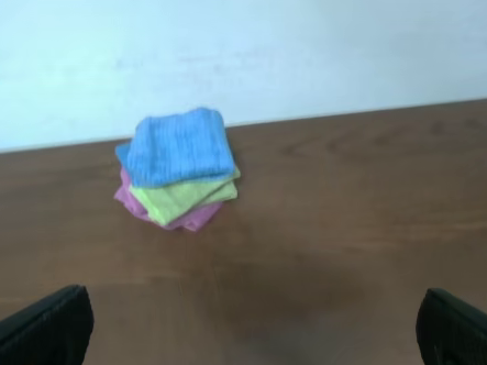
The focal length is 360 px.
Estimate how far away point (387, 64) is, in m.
0.784
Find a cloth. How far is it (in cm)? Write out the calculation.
Position in the image: (178, 151)
Edges: (120, 160), (226, 141)
Size in the image = √((226 − 120)² + (160 − 141)²) = 108 px
Physical size ≈ 16.6 cm
Depth = focal length × physical size ÷ size in the image = 360 × 16.6 ÷ 108 = 55.3 cm
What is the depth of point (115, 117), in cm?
76.4
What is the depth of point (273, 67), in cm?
74.9
